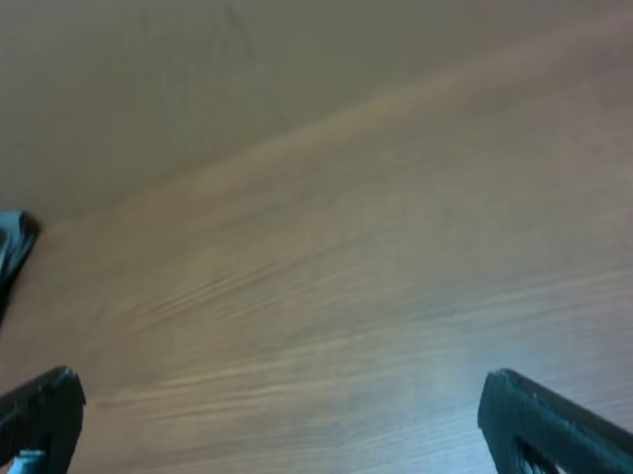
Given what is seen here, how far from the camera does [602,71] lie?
1.621 feet

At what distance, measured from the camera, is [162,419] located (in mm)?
406

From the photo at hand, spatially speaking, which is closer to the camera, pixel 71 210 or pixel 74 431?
pixel 74 431

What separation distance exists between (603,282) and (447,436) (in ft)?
0.557

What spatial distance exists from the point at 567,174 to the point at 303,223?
10.68 inches

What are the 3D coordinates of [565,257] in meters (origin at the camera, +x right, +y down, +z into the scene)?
(0.205, 0.017, 0.370)

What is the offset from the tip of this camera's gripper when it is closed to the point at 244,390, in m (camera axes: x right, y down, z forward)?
(-0.059, 0.109, 0.302)

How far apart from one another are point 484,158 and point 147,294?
432 millimetres

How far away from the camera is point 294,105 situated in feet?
2.071

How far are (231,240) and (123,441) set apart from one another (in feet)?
0.831

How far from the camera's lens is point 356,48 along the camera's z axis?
0.579 m

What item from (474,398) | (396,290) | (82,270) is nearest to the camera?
(474,398)

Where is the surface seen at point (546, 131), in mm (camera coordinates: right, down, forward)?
(240, -112, 467)

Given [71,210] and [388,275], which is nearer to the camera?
[388,275]

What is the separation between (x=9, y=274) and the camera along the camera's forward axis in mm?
664

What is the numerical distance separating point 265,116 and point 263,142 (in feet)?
0.139

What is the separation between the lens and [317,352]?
15.58 inches

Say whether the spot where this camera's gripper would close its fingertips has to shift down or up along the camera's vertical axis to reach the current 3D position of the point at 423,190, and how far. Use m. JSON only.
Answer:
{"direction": "up", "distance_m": 0.085}

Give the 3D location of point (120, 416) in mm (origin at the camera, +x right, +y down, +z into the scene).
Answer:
(-203, 187, 426)

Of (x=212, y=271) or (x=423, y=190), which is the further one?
(x=212, y=271)

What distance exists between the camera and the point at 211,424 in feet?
1.264

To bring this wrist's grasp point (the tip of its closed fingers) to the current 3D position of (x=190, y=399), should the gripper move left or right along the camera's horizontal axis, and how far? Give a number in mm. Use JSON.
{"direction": "left", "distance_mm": 116}

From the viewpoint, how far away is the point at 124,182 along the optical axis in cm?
69.8

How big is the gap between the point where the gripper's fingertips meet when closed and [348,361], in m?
0.296

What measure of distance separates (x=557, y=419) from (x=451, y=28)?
0.601 m

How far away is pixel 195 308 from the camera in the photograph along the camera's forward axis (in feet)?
1.593

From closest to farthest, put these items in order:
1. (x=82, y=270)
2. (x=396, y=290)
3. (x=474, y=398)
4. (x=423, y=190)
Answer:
1. (x=474, y=398)
2. (x=396, y=290)
3. (x=423, y=190)
4. (x=82, y=270)
